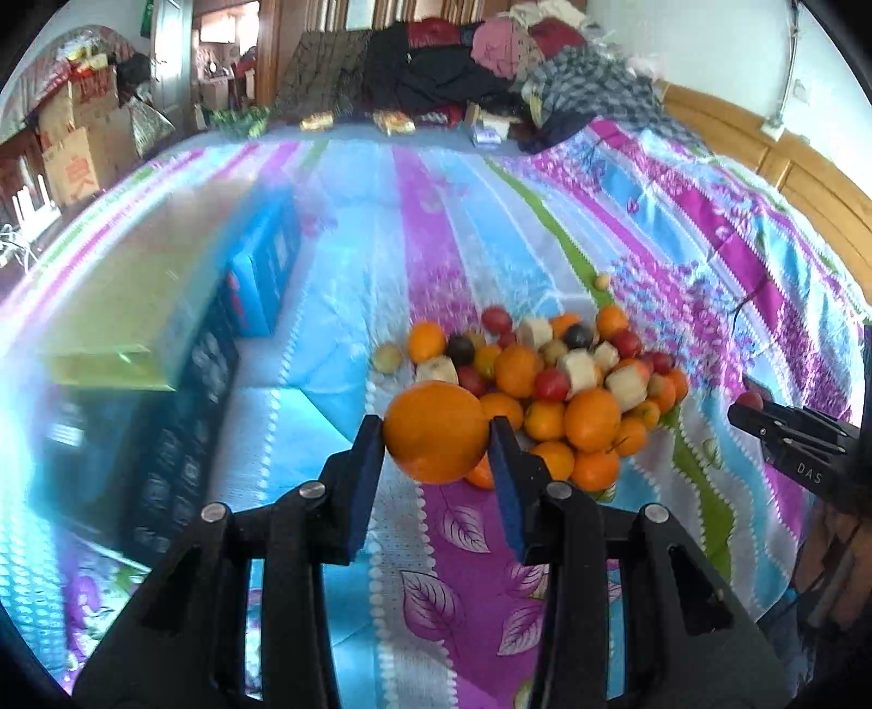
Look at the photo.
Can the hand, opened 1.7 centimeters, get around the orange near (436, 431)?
no
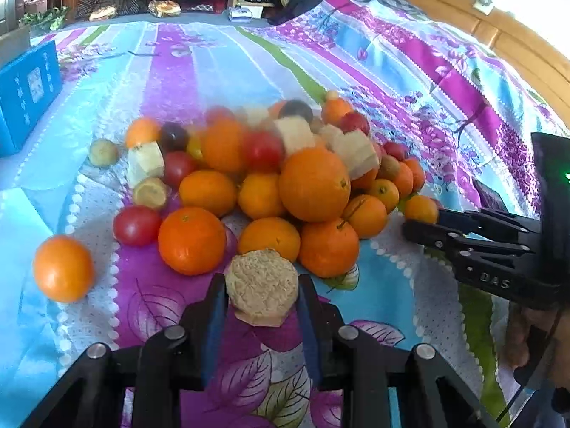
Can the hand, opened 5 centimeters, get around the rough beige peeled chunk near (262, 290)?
yes
